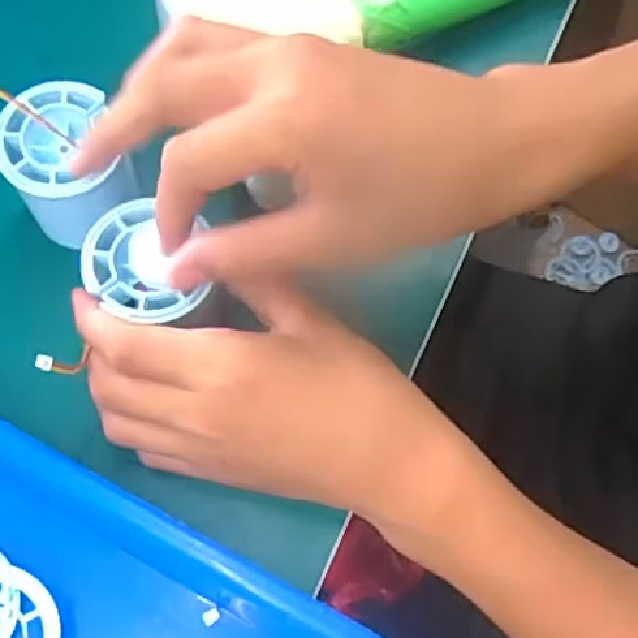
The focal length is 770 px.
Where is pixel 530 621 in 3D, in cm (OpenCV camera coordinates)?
(8.6, 12.3, 30.0)

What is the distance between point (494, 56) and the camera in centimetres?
43.7

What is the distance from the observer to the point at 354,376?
11.65 inches

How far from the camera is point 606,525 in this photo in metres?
0.42

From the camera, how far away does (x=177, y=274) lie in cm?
28.4

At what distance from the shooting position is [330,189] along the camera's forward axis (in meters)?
0.27

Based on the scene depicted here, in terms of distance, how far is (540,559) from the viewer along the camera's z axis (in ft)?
0.96

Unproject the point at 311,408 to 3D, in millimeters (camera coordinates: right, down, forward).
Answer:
(-3, 34, 288)

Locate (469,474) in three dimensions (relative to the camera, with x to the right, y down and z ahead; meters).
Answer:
(0.057, 0.060, 0.290)

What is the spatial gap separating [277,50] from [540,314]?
0.37 meters

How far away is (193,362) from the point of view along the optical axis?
0.29m

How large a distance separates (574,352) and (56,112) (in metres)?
0.38

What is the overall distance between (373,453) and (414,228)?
84mm

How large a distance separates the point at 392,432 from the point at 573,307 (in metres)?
0.33

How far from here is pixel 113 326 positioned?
301 mm

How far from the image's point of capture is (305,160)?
0.26 meters
